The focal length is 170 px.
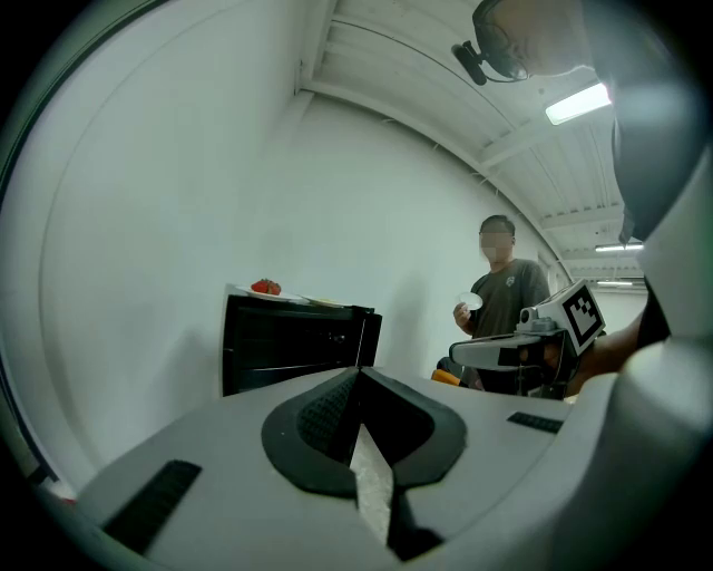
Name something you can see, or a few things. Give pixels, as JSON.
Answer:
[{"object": "fridge", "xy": [292, 340]}]

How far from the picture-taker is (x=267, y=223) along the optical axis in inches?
38.34

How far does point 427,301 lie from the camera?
54.86 inches

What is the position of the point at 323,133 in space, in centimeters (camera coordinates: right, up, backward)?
(-27.4, 119.3, -105.2)

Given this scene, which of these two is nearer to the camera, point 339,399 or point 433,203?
point 339,399

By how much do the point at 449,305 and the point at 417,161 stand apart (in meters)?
1.398

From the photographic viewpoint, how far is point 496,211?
1.696 metres

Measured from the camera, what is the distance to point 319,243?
109.3 cm

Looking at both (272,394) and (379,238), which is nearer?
(272,394)

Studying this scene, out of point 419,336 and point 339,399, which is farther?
point 419,336

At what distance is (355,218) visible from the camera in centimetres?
116.5

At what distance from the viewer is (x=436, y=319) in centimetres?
143.8

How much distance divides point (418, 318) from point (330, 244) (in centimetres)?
93.4

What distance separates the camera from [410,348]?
1.359 metres

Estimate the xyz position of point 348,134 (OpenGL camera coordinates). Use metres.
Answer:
(-0.084, 1.235, -1.115)

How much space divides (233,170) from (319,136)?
2.257 feet

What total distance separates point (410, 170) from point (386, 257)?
0.856m

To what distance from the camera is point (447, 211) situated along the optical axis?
4.716 feet
